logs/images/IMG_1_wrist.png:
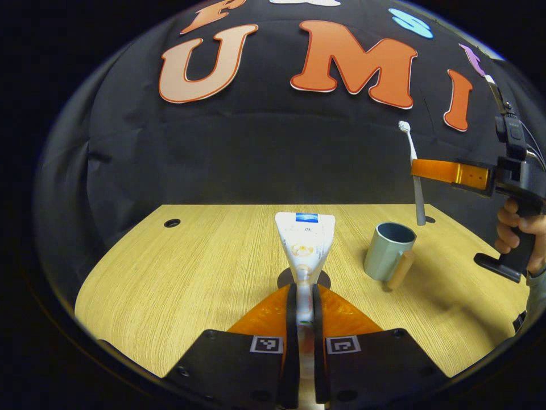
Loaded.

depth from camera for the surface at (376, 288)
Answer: 29.5 cm
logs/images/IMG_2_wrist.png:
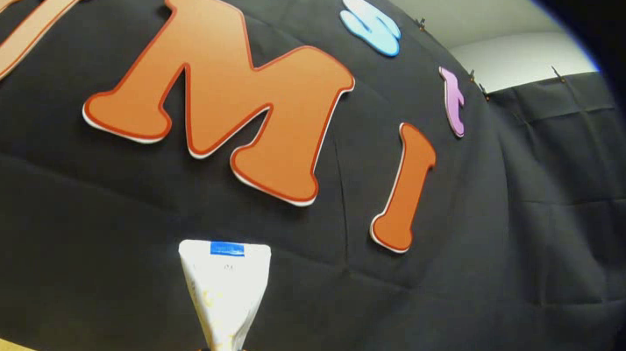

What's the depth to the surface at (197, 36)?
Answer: 38.3 cm
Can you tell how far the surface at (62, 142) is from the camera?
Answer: 26.9 cm
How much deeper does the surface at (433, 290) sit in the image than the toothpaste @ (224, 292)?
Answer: 68.3 cm
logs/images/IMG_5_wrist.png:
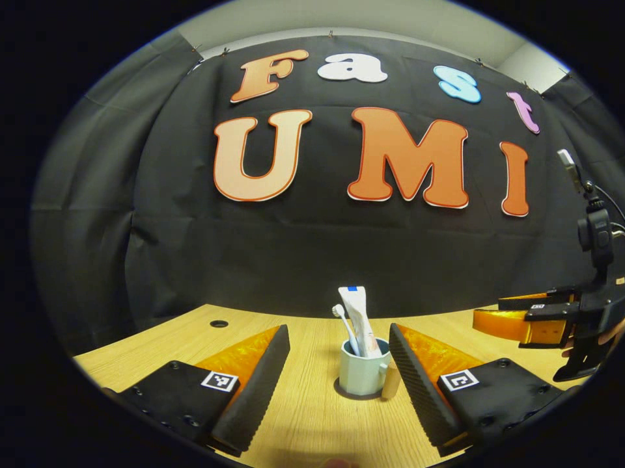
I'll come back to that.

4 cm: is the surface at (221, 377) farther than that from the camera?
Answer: yes
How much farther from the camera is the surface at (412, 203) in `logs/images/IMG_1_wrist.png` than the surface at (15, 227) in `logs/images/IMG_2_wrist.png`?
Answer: 47.8 cm
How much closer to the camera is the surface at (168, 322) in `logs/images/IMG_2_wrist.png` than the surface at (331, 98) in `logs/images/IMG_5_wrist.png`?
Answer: 16.8 cm
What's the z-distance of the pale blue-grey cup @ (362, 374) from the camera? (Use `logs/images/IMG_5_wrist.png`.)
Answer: 26.6 cm
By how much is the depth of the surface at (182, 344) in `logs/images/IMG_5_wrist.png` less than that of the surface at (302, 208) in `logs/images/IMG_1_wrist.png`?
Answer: 25.6 cm
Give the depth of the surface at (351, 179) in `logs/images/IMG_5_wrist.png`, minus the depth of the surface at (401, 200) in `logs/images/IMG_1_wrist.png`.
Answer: -12.0 cm
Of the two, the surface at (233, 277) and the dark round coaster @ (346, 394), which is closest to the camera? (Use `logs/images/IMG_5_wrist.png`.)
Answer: the dark round coaster @ (346, 394)
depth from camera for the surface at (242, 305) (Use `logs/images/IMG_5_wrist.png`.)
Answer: 69.4 cm
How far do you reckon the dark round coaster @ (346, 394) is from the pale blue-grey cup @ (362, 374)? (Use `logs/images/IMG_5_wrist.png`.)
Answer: 9.0 cm
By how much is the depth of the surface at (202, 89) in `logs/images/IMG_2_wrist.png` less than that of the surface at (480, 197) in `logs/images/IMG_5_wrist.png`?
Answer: 14.2 cm
